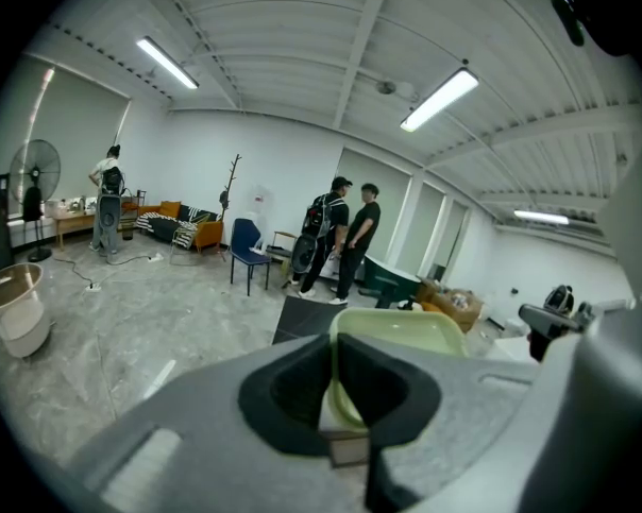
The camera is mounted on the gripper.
[INFO] depth at pixel x=247, y=158: 2.52m
[INFO] pixel x=324, y=219 depth: 1.76m
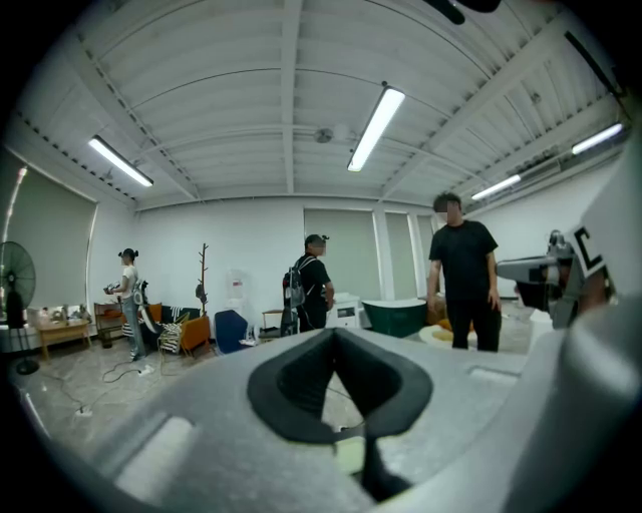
[INFO] depth at pixel x=243, y=217: 2.56m
[INFO] pixel x=267, y=302 depth: 2.43m
